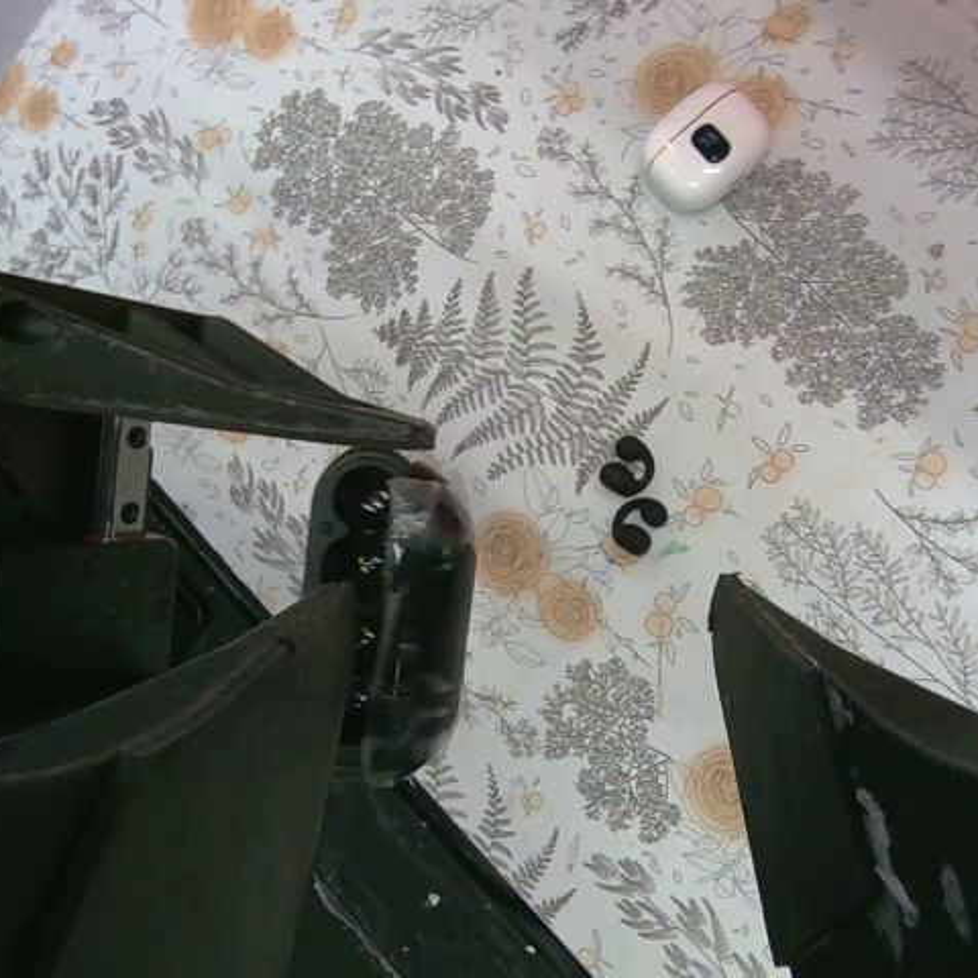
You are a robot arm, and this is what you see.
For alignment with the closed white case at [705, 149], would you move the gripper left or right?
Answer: right
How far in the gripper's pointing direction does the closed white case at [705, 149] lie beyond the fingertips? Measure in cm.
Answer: approximately 25.9 centimeters
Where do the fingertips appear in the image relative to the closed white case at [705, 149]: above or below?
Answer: below
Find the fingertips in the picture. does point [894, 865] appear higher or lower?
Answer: lower
